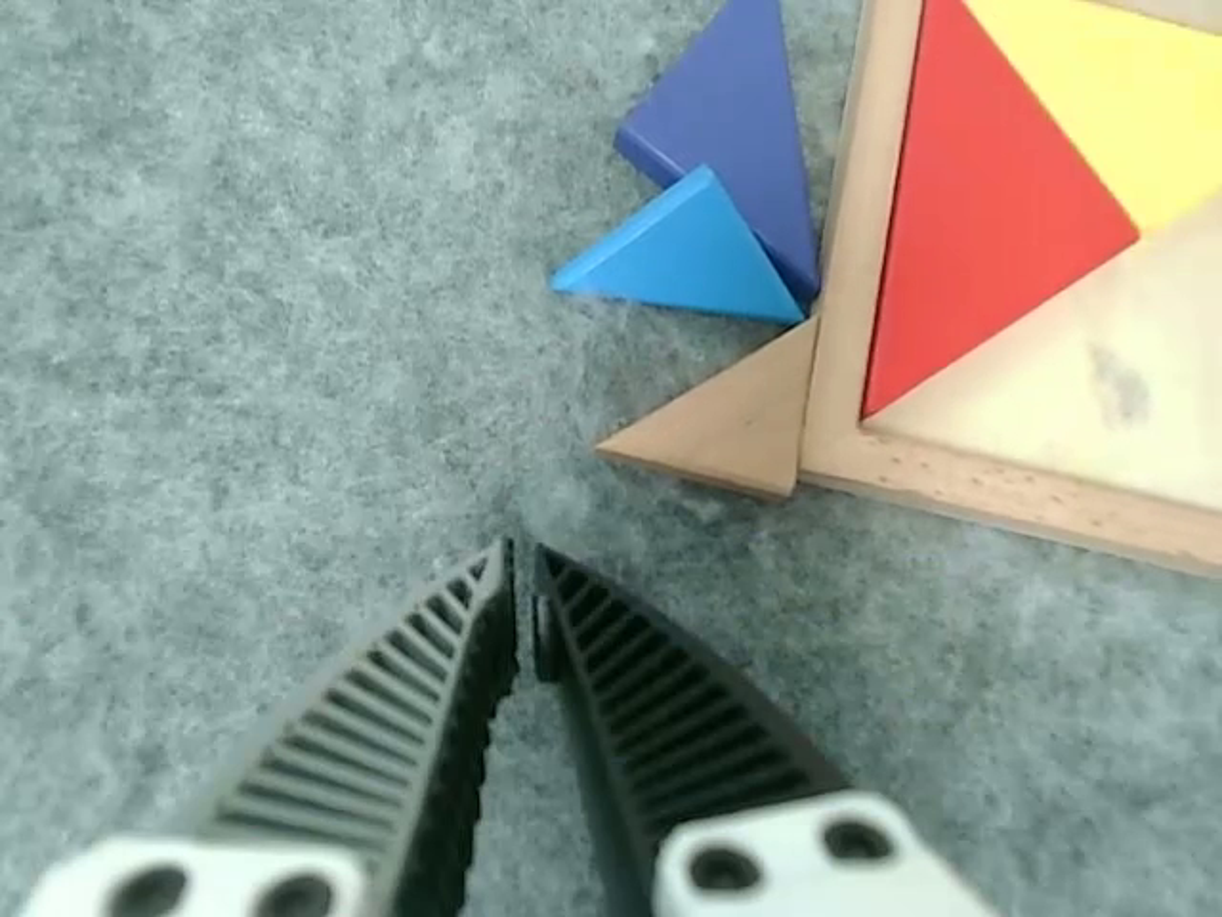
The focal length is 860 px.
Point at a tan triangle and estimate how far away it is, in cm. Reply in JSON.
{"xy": [736, 419], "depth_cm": 15.2}
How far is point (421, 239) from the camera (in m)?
0.155
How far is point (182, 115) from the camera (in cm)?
15.6
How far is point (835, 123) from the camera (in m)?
0.170
